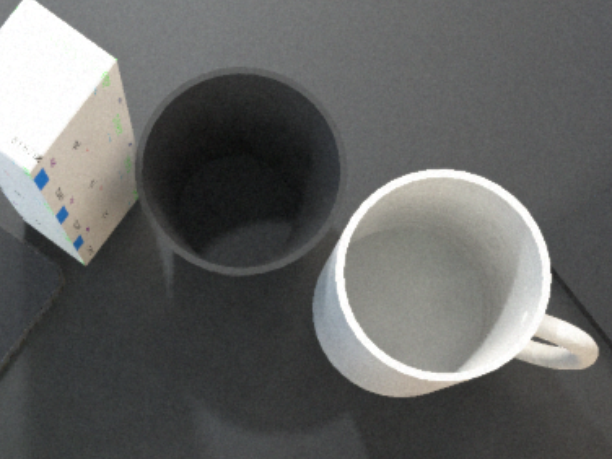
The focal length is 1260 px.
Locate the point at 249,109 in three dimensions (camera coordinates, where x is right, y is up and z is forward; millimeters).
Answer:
(-26, 54, 576)

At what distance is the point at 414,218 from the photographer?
1.978 feet

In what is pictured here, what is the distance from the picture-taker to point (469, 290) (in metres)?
0.623

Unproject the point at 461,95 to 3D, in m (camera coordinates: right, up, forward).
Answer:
(0.077, 0.066, 0.645)

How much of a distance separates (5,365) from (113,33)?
0.575 ft

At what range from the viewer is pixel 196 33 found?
0.641 metres

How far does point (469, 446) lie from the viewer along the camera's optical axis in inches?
24.13

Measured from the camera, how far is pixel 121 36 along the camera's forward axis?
2.093ft

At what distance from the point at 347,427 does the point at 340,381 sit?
0.022 metres

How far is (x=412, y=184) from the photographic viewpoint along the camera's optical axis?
0.525m

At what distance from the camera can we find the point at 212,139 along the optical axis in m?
0.601

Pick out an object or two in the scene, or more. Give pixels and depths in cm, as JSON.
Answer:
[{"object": "mug", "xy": [440, 288], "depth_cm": 62.2}, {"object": "cup", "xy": [241, 171], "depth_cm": 62.6}, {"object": "box", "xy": [51, 129], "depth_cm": 42.3}]

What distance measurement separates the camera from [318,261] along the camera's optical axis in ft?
2.048
